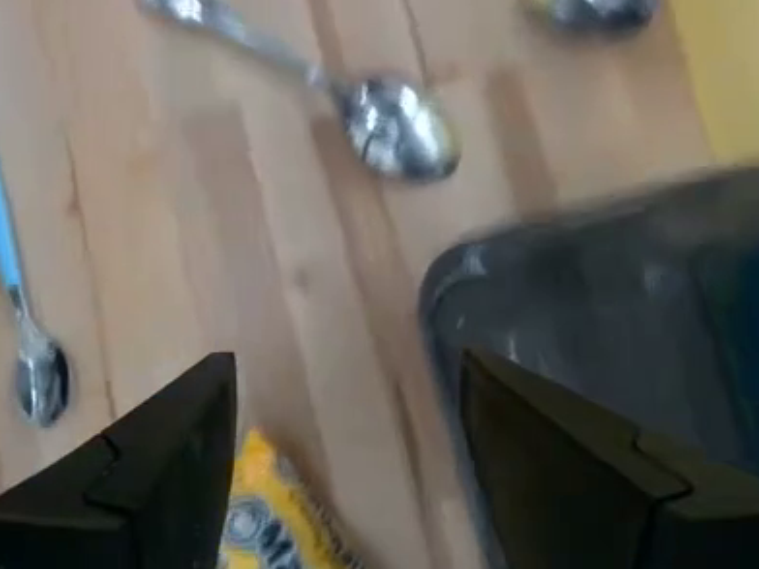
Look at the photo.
Q1. Tell me how to nudge the arm so it's aiming right at the yellow snack packet located at 289,552.
A1. Left by 1.5 cm, then down by 13.9 cm

Q2. From the tips of the fingers, how far forward along the approach axis is the yellow snack packet located at 289,552?
A2. 10.4 cm

